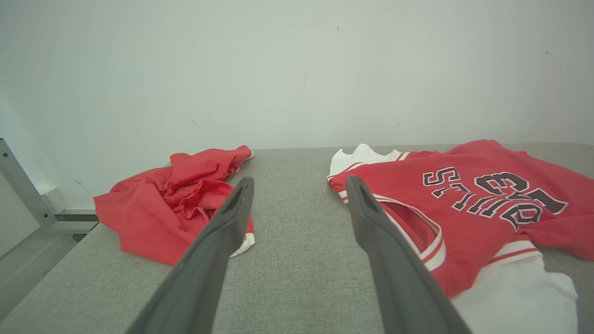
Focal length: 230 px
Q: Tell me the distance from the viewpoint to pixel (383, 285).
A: Roughly 7 cm
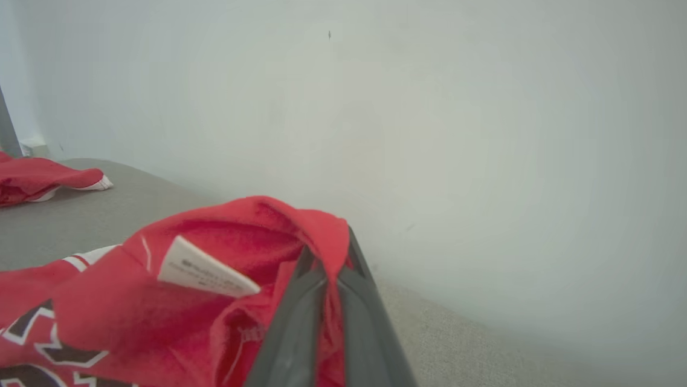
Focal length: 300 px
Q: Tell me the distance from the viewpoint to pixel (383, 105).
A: Roughly 42 cm
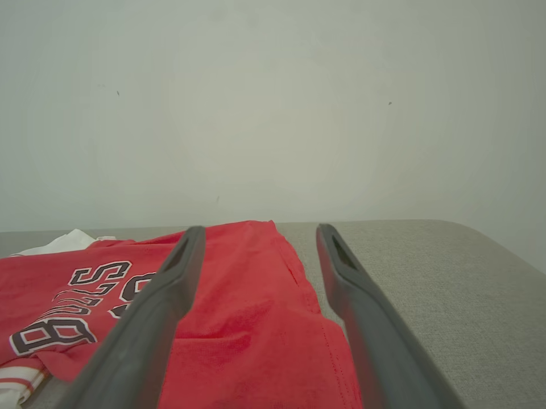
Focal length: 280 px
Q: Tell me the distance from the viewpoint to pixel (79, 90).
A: Roughly 60 cm
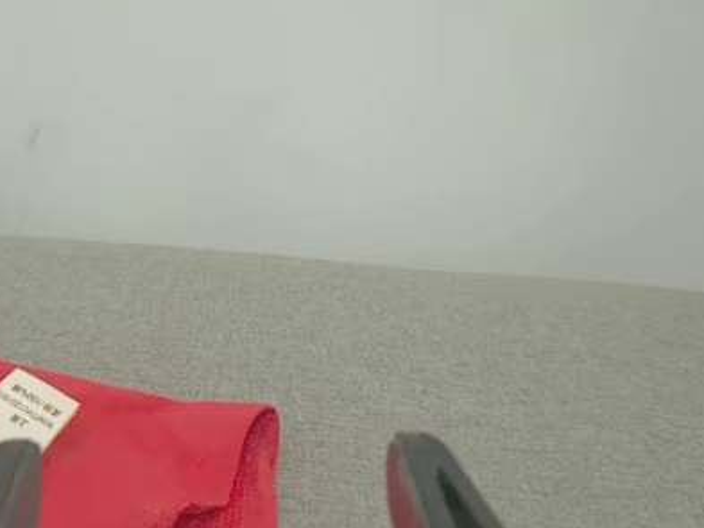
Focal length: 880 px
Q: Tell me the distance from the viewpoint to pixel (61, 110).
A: Roughly 58 cm
